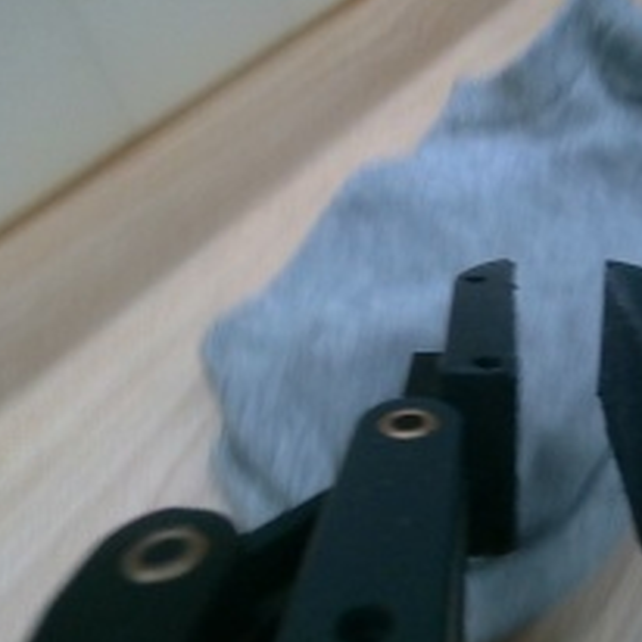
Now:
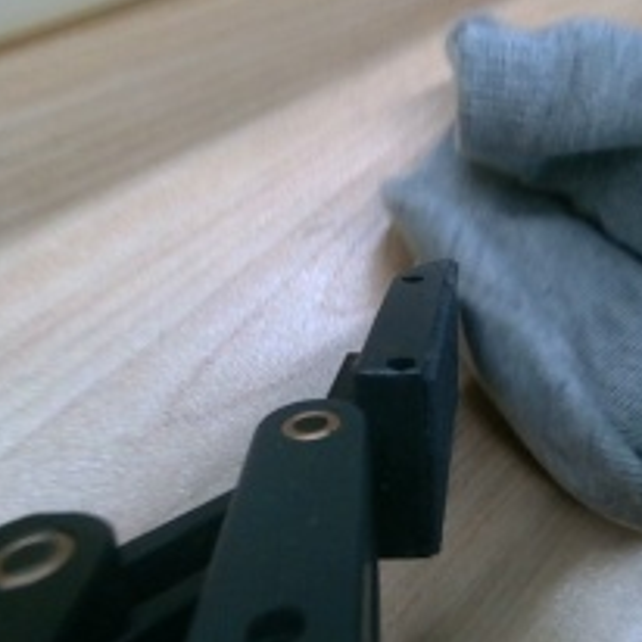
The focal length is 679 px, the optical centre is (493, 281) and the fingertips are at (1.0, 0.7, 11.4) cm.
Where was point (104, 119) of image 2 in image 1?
[79, 276]
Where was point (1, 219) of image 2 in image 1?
[5, 382]
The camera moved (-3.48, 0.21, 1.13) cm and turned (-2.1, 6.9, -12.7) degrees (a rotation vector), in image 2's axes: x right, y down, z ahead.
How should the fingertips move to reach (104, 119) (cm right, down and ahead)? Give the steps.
Match in image 1: (79, 276)
Lens distortion: small
With the camera's turn undone = (79, 276) rotated by (2.1, -6.9, 12.7) degrees = (-28, 141)
Shift in x = -28 - 104 = -132 px
Pixels from centre = -28 - 493 = -521 px
Depth = (focal length · move right - pixels from centre · move ahead) / shift = (679 · (-3.48) - (-521) · 1.13) / (-132) = (-2362.92 - (-588.73)) / (-132) = -1774.19 / (-132) = 13.4 cm
Right of the camera = (x - centre x) · depth / focal length = (104 - 493) · 13.4 / 679 = -7.7 cm
Down from the camera = (y - centre y) · depth / focal length = (119 - 281) · 13.4 / 679 = -3.2 cm
Offset = (right, down, depth) - fingertips = (-7.7, -3.2, 13.4) - (1.0, 0.7, 11.4) = (-8.7, -3.9, 2.0) cm
Is that point where the fingertips would close? no
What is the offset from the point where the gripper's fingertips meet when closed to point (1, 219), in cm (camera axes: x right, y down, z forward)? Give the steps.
Match in image 1: (5, 382)
Lens distortion: small
With the camera's turn undone = (5, 382) rotated by (2.1, -6.9, 12.7) degrees = (-139, 236)
Shift in x = -139 - 1 = -140 px
Pixels from centre = -139 - 493 = -632 px
Depth = (focal length · move right - pixels from centre · move ahead) / shift = (679 · (-3.48) - (-632) · 1.13) / (-140) = (-2362.92 - (-714.16)) / (-140) = -1648.76 / (-140) = 11.8 cm
Right of the camera = (x - centre x) · depth / focal length = (1 - 493) · 11.8 / 679 = -8.6 cm
Down from the camera = (y - centre y) · depth / focal length = (219 - 281) · 11.8 / 679 = -1.1 cm
Offset = (right, down, depth) - fingertips = (-8.6, -1.1, 11.8) - (1.0, 0.7, 11.4) = (-9.6, -1.8, 0.4) cm
Is that point where the fingertips would close? no
